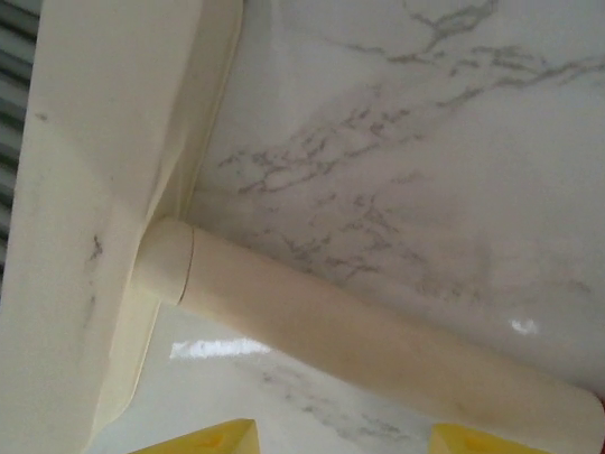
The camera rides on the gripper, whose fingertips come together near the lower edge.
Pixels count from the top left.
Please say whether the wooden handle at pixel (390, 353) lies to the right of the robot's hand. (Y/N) Y
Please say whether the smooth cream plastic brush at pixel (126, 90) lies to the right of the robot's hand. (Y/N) N
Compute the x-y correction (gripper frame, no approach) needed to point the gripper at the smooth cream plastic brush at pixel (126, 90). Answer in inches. It's 1.7 inches to the left and 2.7 inches up.
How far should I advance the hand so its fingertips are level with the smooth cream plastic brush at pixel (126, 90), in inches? 0.9 inches from the fingertips.
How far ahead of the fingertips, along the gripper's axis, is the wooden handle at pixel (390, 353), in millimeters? Approx. 17 millimeters.
